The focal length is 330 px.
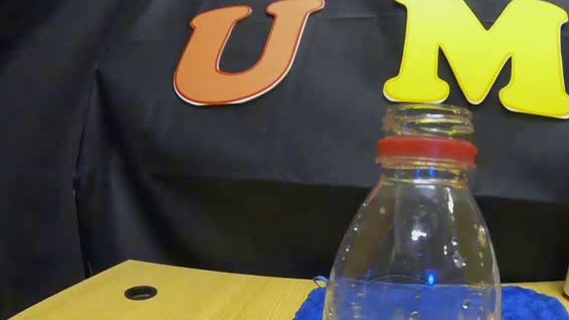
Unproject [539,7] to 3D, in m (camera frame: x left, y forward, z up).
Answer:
(-0.428, 0.417, 0.382)

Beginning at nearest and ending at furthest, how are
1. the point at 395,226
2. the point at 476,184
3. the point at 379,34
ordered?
the point at 395,226, the point at 476,184, the point at 379,34

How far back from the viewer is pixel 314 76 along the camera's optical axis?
54.1 cm

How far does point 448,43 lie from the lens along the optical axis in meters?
0.473

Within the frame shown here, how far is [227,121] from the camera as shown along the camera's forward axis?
567 mm

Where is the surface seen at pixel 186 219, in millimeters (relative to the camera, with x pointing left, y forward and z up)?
(188, 573, -111)

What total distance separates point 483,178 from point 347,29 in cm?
38.7

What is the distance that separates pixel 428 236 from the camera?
76 mm

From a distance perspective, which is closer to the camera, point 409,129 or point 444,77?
point 409,129

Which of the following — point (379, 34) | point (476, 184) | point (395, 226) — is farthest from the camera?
point (379, 34)

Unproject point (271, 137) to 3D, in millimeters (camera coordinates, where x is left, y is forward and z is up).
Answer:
(23, 540, 43)

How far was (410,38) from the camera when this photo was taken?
0.499 m

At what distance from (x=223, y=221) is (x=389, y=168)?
1.625 feet

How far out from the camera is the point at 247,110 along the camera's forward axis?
561 millimetres

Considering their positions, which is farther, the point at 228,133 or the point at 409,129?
the point at 228,133

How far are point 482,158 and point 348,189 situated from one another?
0.220 meters

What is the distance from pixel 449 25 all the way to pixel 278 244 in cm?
52.5

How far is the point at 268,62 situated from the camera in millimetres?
572

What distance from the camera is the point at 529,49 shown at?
0.417m

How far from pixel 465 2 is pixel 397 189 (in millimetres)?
596

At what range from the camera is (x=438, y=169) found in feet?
0.274

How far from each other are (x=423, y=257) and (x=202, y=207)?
0.528m
